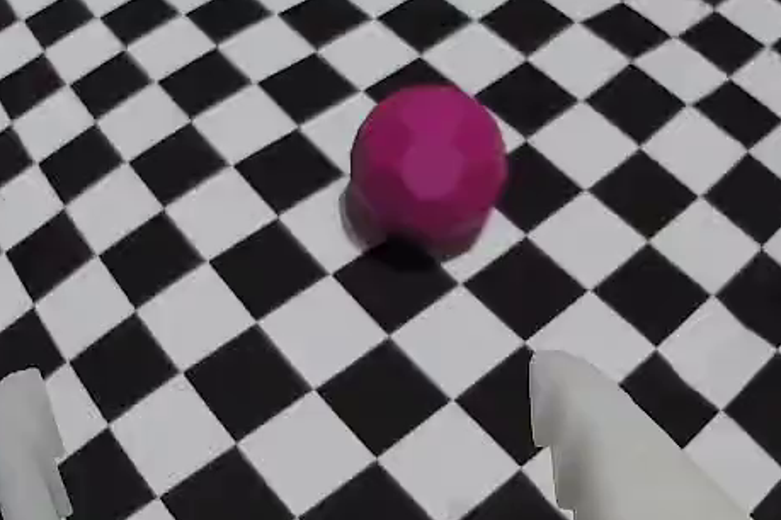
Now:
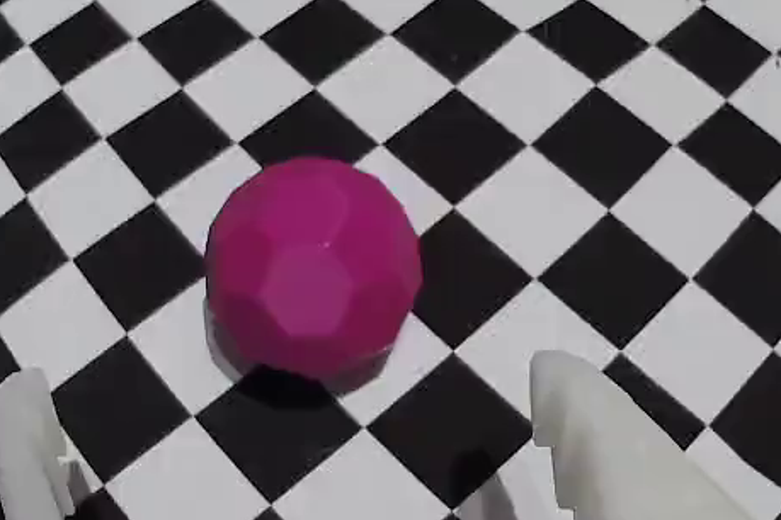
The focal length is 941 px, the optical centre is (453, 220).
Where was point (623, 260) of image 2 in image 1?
[650, 181]
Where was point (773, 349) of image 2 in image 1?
[762, 247]
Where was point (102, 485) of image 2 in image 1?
[256, 322]
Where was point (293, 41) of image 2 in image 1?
[402, 22]
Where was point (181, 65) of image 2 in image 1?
[314, 35]
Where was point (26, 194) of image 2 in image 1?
[190, 120]
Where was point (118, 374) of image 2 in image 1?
[271, 244]
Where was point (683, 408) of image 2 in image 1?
[690, 280]
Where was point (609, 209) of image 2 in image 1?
[640, 146]
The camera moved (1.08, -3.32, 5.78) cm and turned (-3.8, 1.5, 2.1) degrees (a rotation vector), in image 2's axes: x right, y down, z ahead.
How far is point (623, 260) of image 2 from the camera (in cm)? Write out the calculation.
In image 1: (650, 181)
Lens distortion: small
Without the rotation = (650, 181) rotated by (3.8, -1.5, -2.1) degrees = (623, 112)
Parallax in y = 112 − 260 = -148 px
Pixels from centre = 112 − 220 = -108 px
Depth = (focal length × move down − pixels from centre × move ahead) ÷ parallax = (941 × (-3.32) − (-108) × 5.78) ÷ (-148) = (-3124.12 − (-624.24)) ÷ (-148) = -2499.88 ÷ (-148) = 16.9 cm
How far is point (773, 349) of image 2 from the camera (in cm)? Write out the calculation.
In image 1: (762, 247)
Lens distortion: too large to triangulate
Estimated depth ≈ 15.6 cm
